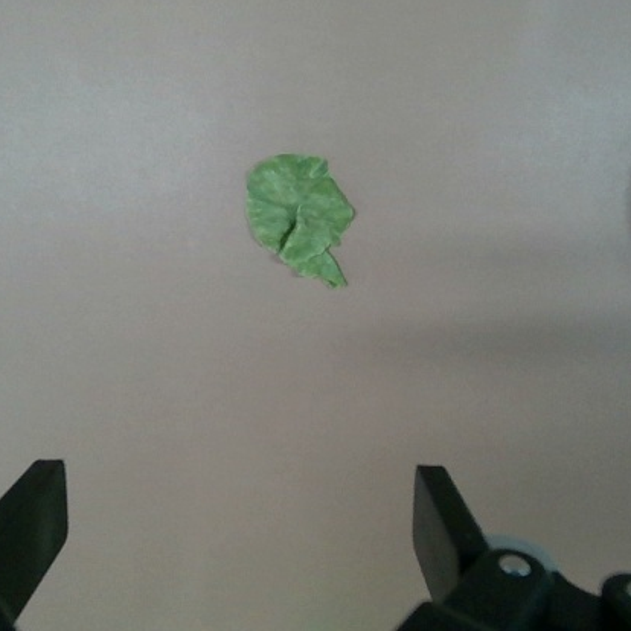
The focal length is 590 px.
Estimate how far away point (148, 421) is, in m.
0.637
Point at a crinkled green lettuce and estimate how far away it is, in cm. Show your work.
Position in the image: (299, 212)
Opposite edges: (291, 268), (306, 156)
Span in pixels = sqrt((306 - 291)^2 + (268 - 156)^2) = 113 px
Physical span: about 11.4 cm
Depth = focal length * physical span / span in pixels = 590 * 11.4 / 113 = 59.5 cm
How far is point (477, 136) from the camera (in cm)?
58.5
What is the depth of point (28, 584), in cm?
13.5
